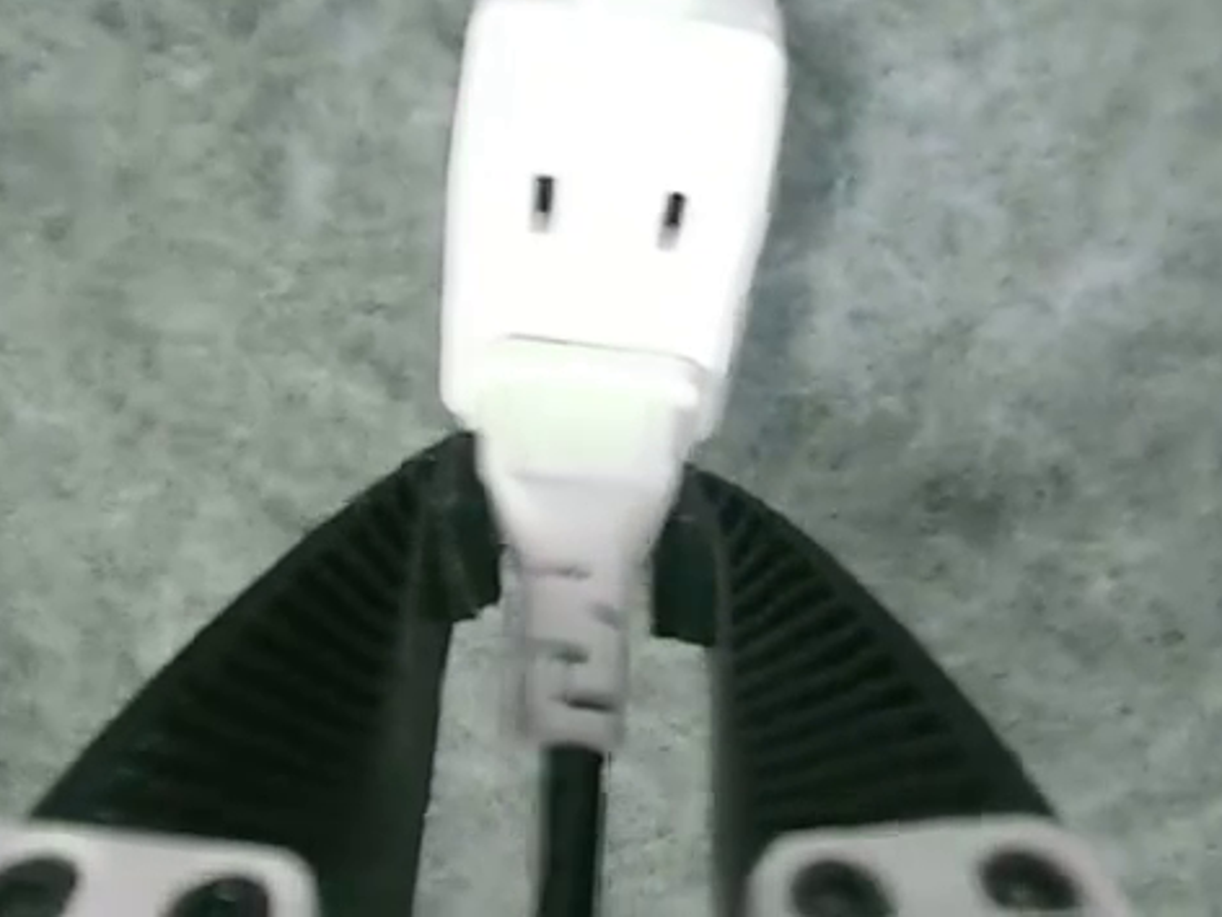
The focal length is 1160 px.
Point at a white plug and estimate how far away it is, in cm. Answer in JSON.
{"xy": [622, 89], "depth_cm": 10.0}
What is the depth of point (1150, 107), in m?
0.11
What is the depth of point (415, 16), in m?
0.12
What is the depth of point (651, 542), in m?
0.12
